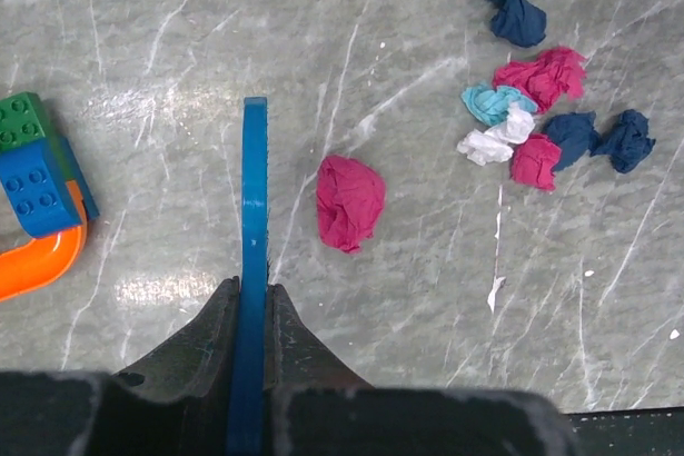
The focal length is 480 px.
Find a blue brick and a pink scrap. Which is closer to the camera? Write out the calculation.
Blue brick: at (27, 165), depth: about 30.8 cm
Pink scrap: at (547, 78), depth: about 35.2 cm
Depths: 30.8 < 35.2
Closer: blue brick
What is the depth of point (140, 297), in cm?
39.0
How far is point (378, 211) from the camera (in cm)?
35.4
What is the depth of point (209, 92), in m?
0.36
